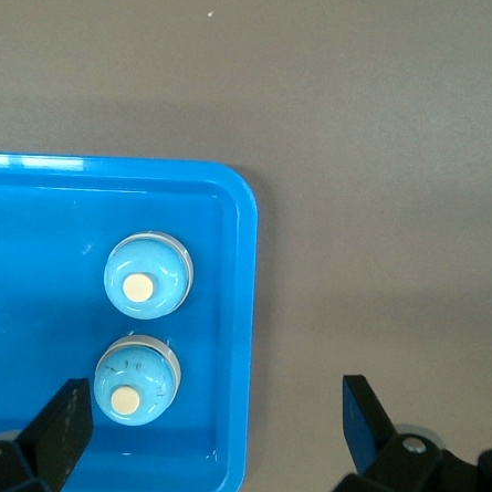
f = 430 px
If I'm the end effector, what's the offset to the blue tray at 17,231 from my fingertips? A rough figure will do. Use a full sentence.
In the tool frame, the blue tray at 17,231 is offset from the fingertips by 6 inches to the left, 2 inches up and 7 inches forward.
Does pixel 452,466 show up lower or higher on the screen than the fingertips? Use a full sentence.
Pixel 452,466 is lower in the photo.
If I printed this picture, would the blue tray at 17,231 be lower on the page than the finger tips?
No.
